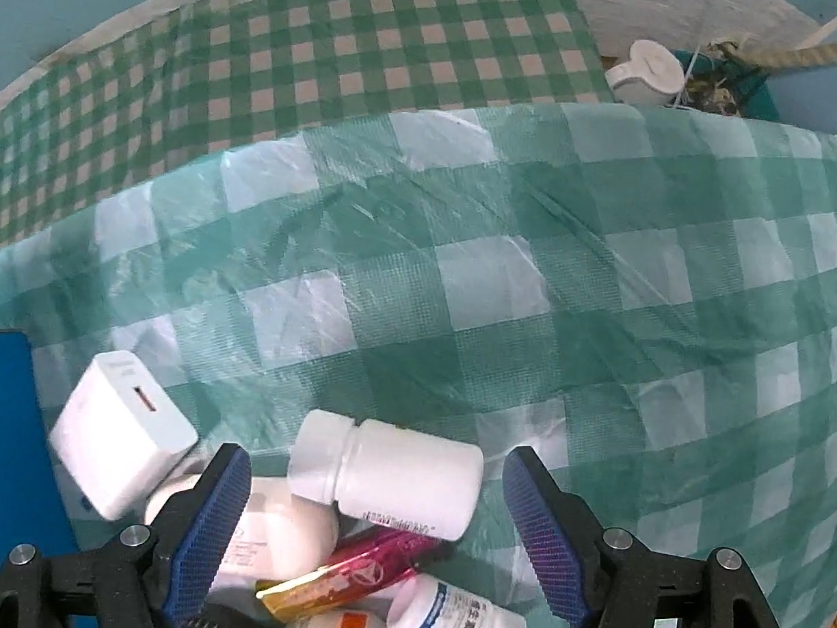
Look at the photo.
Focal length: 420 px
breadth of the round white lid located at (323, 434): 1.5 cm
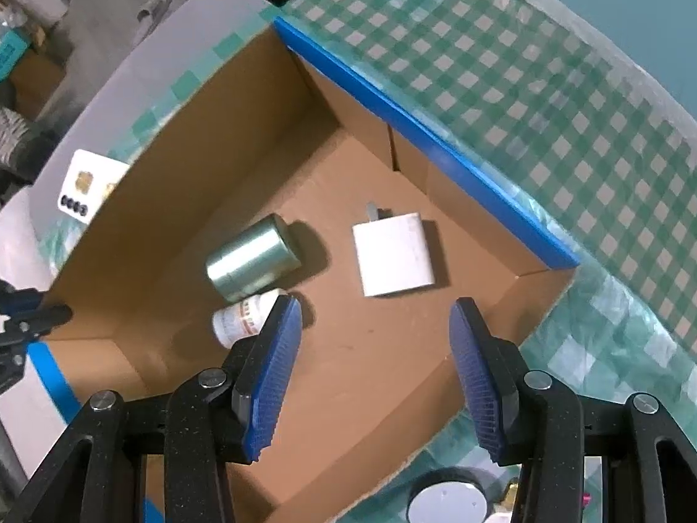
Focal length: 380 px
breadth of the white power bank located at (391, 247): 4.7 cm
